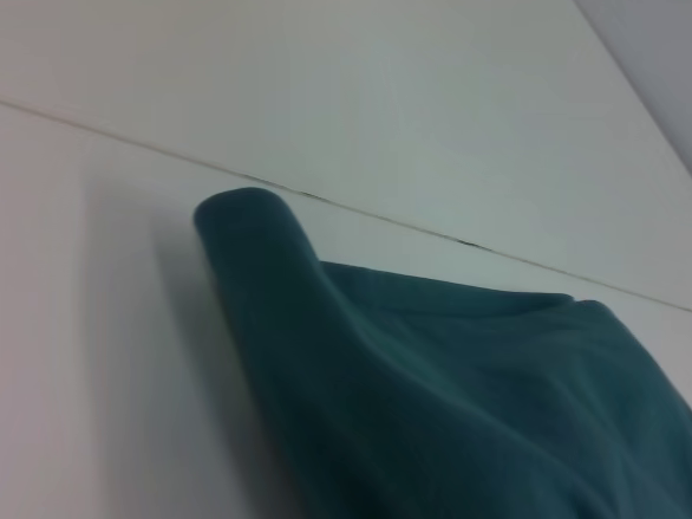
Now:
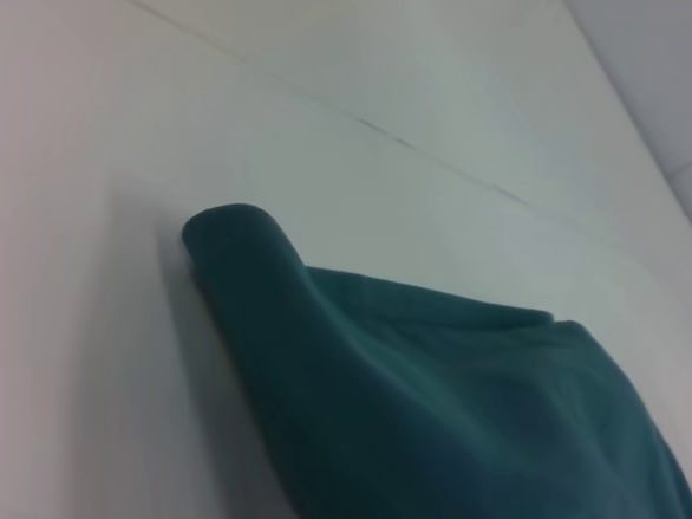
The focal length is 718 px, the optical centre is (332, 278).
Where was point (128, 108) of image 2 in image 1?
out of view
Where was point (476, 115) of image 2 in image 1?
[427, 141]
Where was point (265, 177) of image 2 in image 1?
[17, 282]
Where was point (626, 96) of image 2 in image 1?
[645, 94]
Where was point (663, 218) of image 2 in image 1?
out of view
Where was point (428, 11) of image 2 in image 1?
[368, 19]
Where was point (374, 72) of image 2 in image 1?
[268, 103]
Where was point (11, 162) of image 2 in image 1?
out of view
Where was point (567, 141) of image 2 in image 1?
[562, 158]
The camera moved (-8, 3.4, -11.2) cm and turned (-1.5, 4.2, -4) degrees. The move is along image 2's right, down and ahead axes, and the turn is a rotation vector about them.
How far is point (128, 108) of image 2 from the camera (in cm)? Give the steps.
Match in image 1: out of view, so can't triangulate
Depth by eye ≈ 28.5 cm
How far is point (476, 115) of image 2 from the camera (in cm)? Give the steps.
Match in image 1: (427, 141)
Lens distortion: small
With the camera's turn undone = (427, 141) rotated by (1.5, -4.2, 4) degrees = (384, 128)
Parallax in x = 384 − 476 = -92 px
Pixels from centre = 384 − 332 = 52 px
Depth = (focal length × move right − pixels from centre × move ahead) / parallax = (718 × (-8) − 52 × (-11.2)) / (-92) = (-5744 − (-582.4)) / (-92) = -5161.6 / (-92) = 56.1 cm
